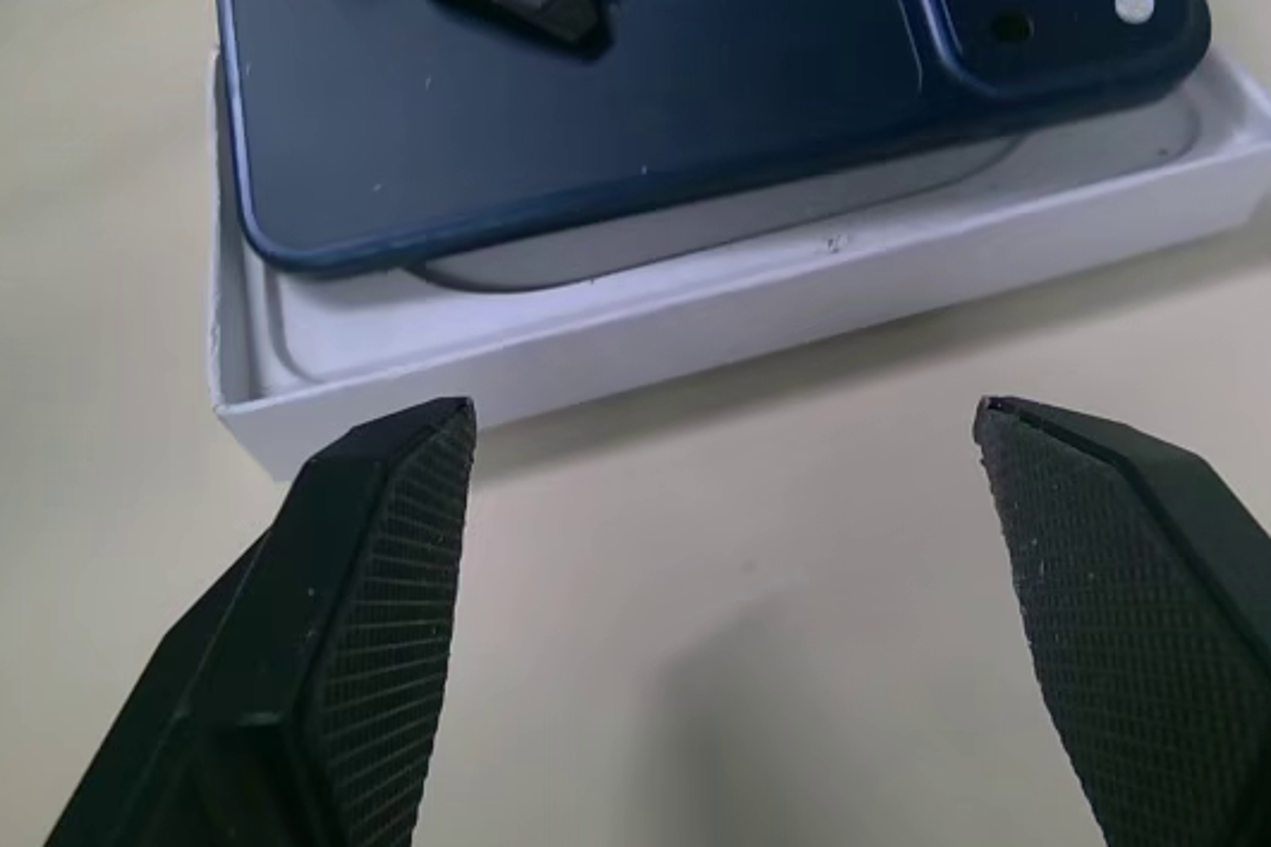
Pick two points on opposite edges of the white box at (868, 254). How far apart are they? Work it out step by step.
Actual size ≈ 18.0 cm
Edge pixels: (208, 316), (1247, 219)
Size in pixels = √((1247 - 208)² + (316 - 219)²) = 1044 px
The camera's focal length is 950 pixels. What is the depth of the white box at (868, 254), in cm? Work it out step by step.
Distance from the camera = focal length × actual size / size in pixels = 950 × 18.0 / 1044 = 16.4 cm
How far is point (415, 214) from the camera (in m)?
0.147
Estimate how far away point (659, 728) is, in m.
0.131
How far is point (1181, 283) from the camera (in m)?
0.168
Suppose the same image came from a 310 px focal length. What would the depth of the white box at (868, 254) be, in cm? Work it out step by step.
Distance from the camera = focal length × actual size / size in pixels = 310 × 18.0 / 1044 = 5.3 cm
